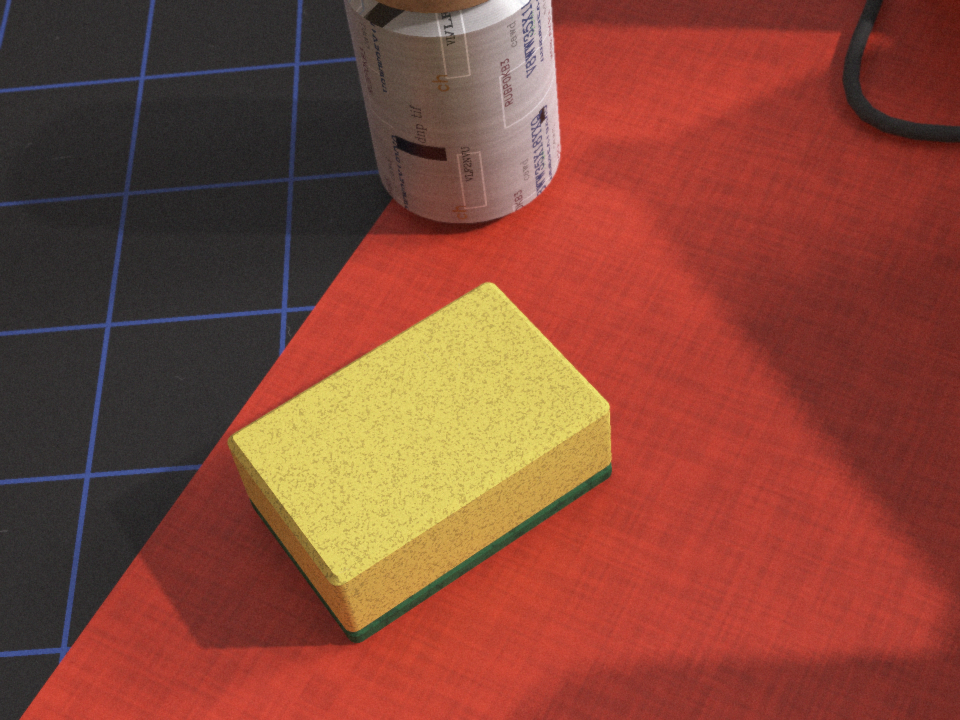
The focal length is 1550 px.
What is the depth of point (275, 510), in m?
0.43
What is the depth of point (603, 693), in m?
0.42
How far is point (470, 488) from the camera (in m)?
0.42
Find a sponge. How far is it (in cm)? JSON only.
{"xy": [424, 458], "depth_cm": 42.8}
